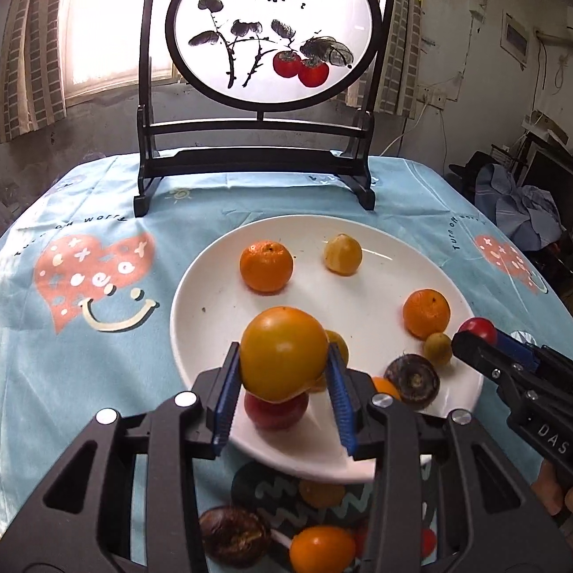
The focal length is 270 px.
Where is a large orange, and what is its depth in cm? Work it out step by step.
Position in the image: (266, 261)
Edge pixels: (239, 266), (293, 266)
Apparent span = 293 - 239 = 54 px
True span: about 4.5 cm
Depth = focal length * true span / apparent span = 270 * 4.5 / 54 = 22.5 cm
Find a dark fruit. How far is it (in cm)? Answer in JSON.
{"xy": [411, 373], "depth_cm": 16.7}
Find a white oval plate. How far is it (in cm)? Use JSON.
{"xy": [213, 309], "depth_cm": 21.7}
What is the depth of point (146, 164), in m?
0.34
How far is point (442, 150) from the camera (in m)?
1.04
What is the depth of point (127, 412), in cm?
14.8
